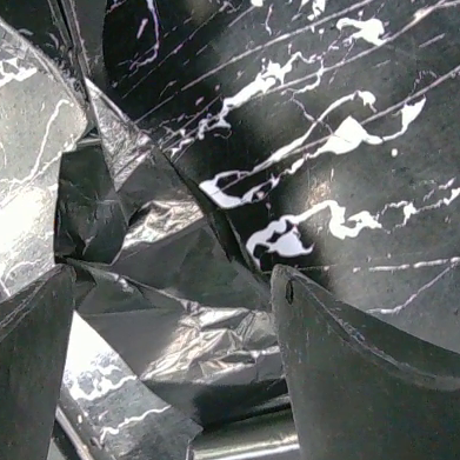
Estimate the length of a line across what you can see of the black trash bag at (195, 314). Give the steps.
Physical span: about 18.2 cm
Opposite edges: (61, 168), (278, 404)
Span in pixels = sqrt((278 - 61)^2 + (404 - 168)^2) = 321 px
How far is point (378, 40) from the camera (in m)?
0.208
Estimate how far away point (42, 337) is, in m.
0.114
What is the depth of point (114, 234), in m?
0.218
